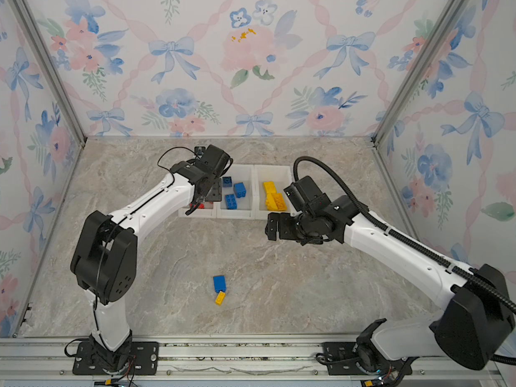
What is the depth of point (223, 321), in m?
0.815
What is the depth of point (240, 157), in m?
1.174
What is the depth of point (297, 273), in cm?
89.4
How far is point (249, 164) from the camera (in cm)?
115.7
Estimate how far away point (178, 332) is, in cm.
79.7
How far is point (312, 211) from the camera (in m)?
0.632
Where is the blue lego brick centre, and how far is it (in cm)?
(220, 283), 87.0 cm
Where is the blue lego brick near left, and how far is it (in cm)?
(231, 204), 101.8 cm
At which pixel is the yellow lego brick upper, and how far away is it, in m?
(270, 188), 1.060 m
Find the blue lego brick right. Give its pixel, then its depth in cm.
(240, 188), 105.2 cm
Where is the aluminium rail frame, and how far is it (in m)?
(202, 371), 0.744 m
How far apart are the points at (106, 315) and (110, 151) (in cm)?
75.2
